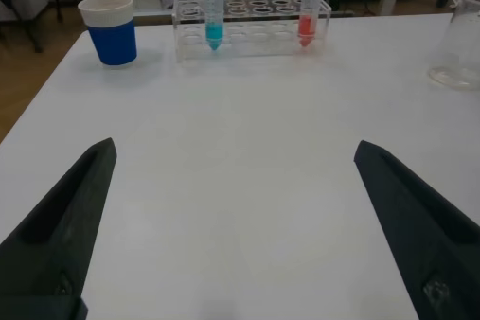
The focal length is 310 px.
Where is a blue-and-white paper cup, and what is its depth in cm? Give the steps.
Position in the image: (106, 10)
Edges: (89, 31), (133, 28)
Span in pixels = sqrt((133 - 89)**2 + (31 - 28)**2) = 44 px
Real span ~ 6.3 cm
Distance from the camera = focal length * real span / span in pixels = 310 * 6.3 / 44 = 44.4 cm
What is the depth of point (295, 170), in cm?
31.3
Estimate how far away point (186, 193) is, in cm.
29.5
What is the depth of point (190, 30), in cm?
53.5
